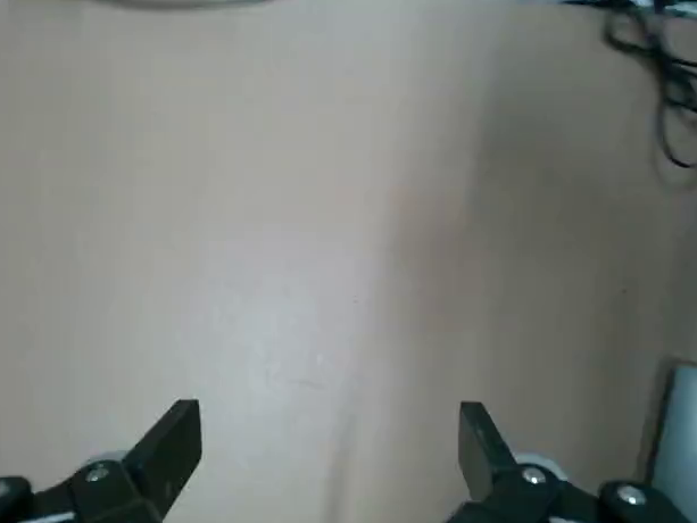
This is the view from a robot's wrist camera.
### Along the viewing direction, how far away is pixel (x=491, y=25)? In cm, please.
48 cm

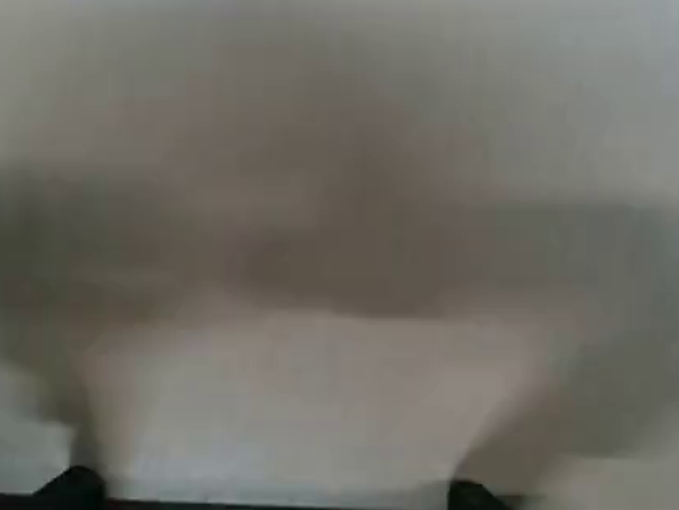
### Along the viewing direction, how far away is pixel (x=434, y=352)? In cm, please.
13 cm

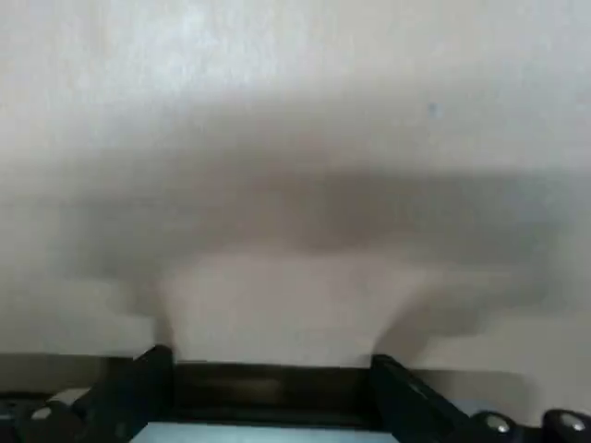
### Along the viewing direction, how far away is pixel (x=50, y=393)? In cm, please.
14 cm

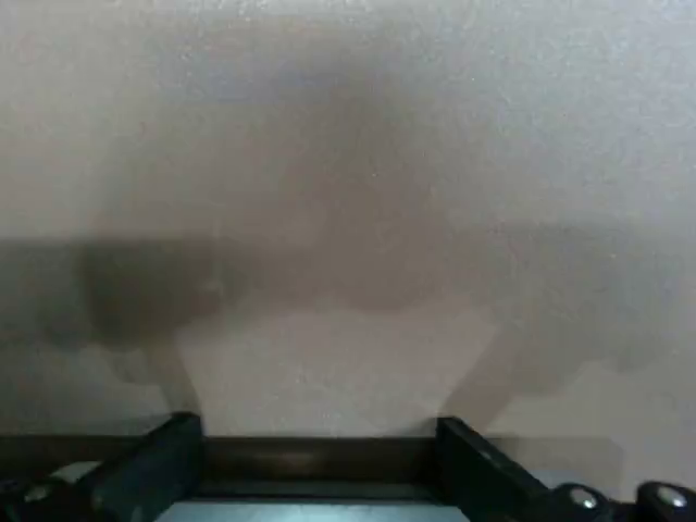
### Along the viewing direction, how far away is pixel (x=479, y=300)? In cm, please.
12 cm

